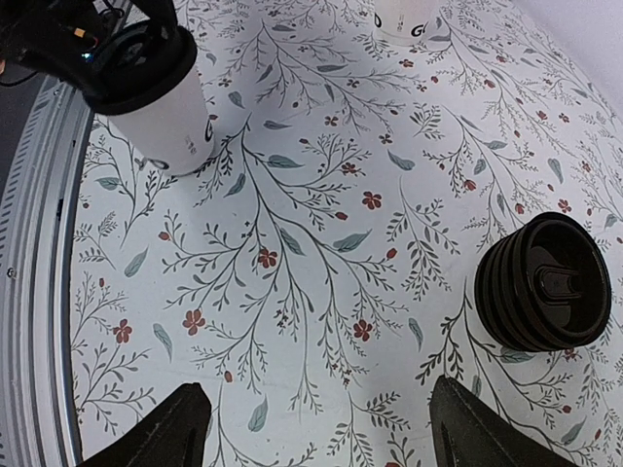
forward gap from the jaw tips along the tool axis to the takeout coffee @ 166,121 = 6.4 in
required lateral move for the takeout coffee @ 166,121 = left
the white cup @ 408,17 along-axis offset from fingertips = 13.0 in
